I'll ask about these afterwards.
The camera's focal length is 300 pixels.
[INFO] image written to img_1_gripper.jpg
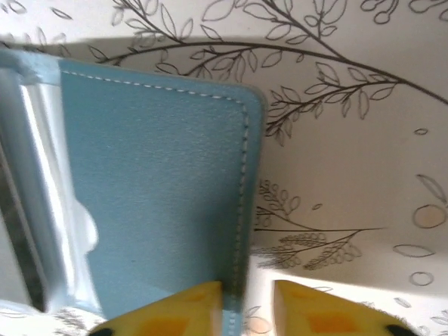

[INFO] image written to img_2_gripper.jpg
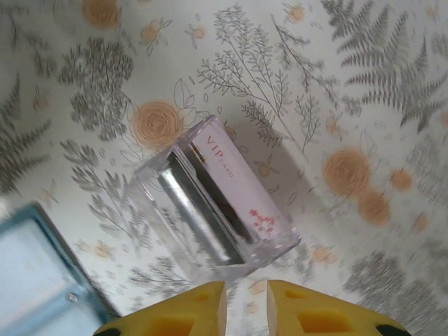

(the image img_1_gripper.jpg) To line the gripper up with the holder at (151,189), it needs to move 0.030m left.
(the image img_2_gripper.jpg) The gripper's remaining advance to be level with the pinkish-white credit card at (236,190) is 0.111m.
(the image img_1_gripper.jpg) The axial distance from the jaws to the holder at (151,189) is 0.012m.
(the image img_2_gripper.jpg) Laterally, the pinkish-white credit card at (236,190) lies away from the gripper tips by 0.006m left.
